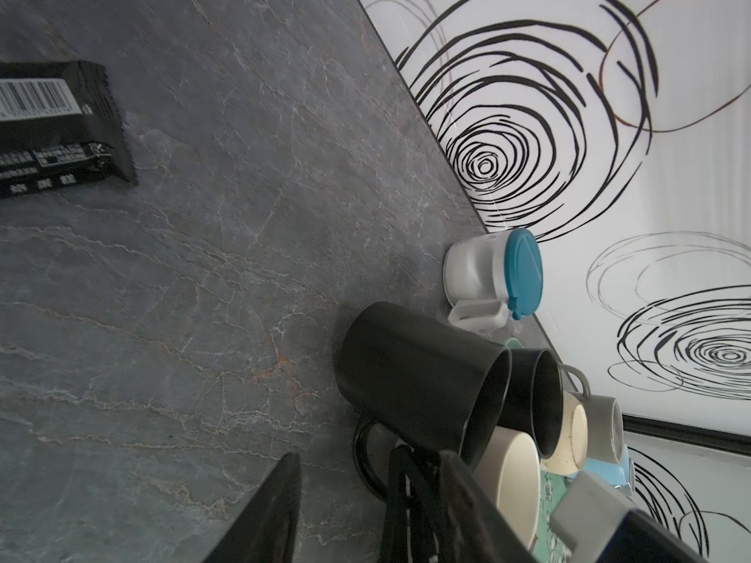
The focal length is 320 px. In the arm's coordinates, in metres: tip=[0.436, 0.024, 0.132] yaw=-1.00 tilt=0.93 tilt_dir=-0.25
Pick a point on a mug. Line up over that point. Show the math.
Mug: at (422, 376)
Where the gripper would land: (215, 398)
Error right in the image ~ 0.088 m
Error up in the image ~ 0.011 m
Image right, in the arm's axes = (cos(yaw), sin(yaw)) = (cos(-1.00), sin(-1.00)) = (0.540, -0.841)
Image up, in the arm's axes = (-sin(yaw), cos(yaw)) = (0.841, 0.540)
Move = error right * image right + error up * image up = 0.088 * (0.540, -0.841) + 0.011 * (0.841, 0.540) = (0.057, -0.068) m
Target = tip + move = (0.436, 0.024) + (0.057, -0.068) = (0.493, -0.044) m
Distance to move = sqrt(0.057**2 + (-0.068)**2) = 0.089 m
Lined up to begin with (within 0.02 m)? 0.089 >= 0.02, so no
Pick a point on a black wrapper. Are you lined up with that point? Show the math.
Black wrapper: at (12, 132)
Where the gripper would land: (215, 398)
Error right in the image ~ -0.087 m
Error up in the image ~ 0.113 m
Image right, in the arm's axes = (cos(yaw), sin(yaw)) = (cos(-1.00), sin(-1.00)) = (0.540, -0.841)
Image up, in the arm's axes = (-sin(yaw), cos(yaw)) = (0.841, 0.540)
Move = error right * image right + error up * image up = -0.087 * (0.540, -0.841) + 0.113 * (0.841, 0.540) = (0.048, 0.134) m
Target = tip + move = (0.436, 0.024) + (0.048, 0.134) = (0.484, 0.158) m
Distance to move = sqrt(0.048**2 + 0.134**2) = 0.142 m
Lined up (within 0.02 m)? 0.142 >= 0.02, so no
